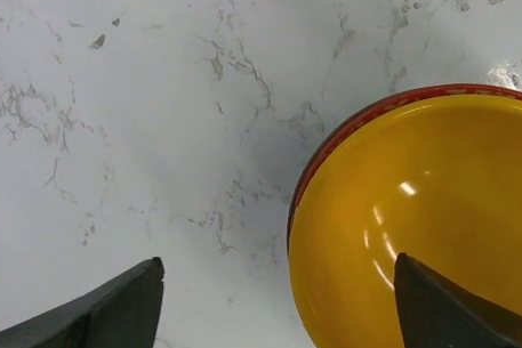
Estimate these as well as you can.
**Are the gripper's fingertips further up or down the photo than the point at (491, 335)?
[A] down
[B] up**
B

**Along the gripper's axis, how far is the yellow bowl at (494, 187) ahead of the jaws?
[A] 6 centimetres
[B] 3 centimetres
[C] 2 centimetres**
B

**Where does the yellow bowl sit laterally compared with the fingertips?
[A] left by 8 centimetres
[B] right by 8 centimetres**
B

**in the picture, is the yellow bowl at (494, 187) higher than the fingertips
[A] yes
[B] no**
A

